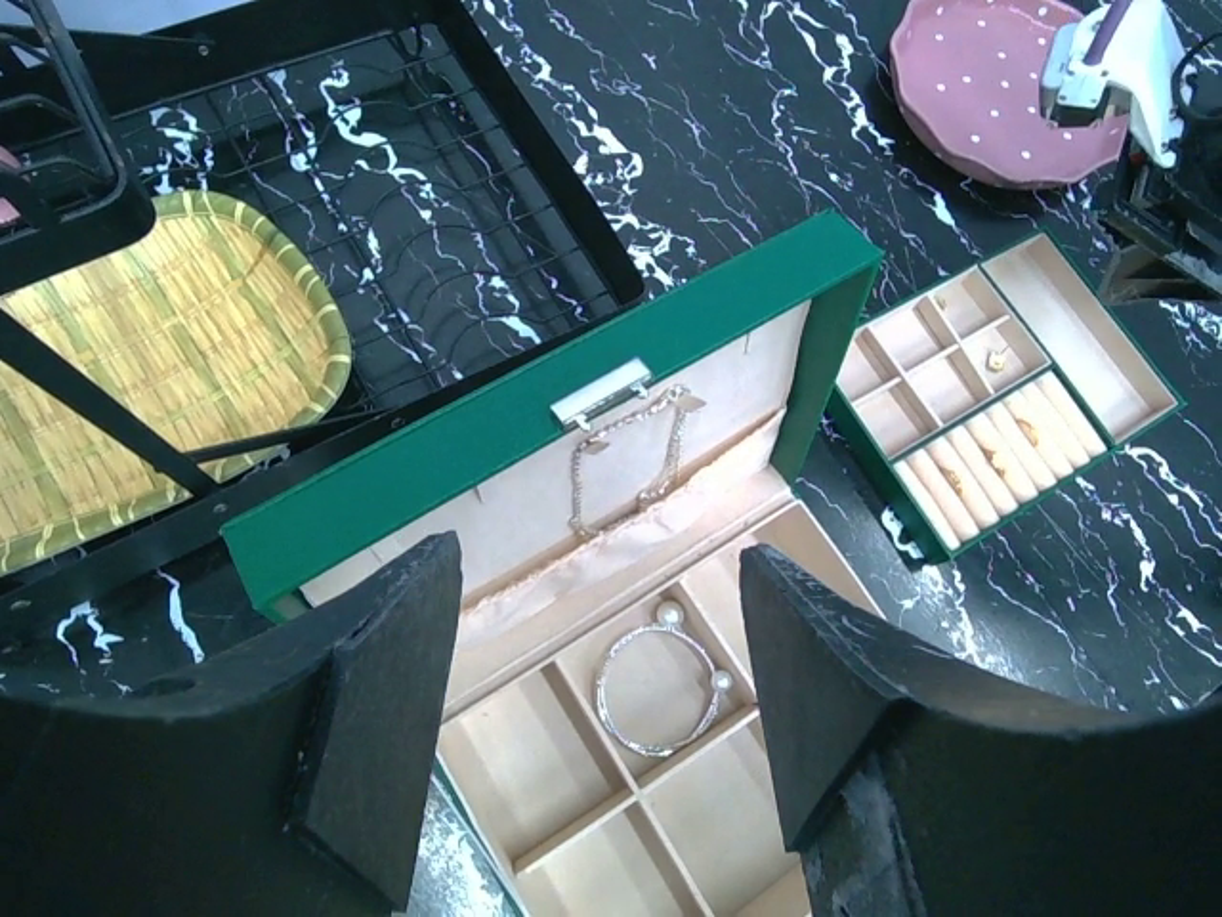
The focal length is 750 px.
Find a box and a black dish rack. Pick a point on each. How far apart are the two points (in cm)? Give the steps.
Box: at (999, 383), depth ~ 50.5 cm
Black dish rack: at (367, 123), depth ~ 51.1 cm
Gap in the image plane ~ 46.9 cm
Depth gap = 51.1 - 50.5 = 0.6 cm
Total distance = sqrt(gap in the image plane**2 + depth gap**2) = sqrt(46.9**2 + 0.6**2) = 46.9 cm
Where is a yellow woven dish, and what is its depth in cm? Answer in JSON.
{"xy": [210, 325], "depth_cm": 42.0}
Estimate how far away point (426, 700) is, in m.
0.120
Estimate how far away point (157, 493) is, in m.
0.364
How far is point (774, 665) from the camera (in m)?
0.124
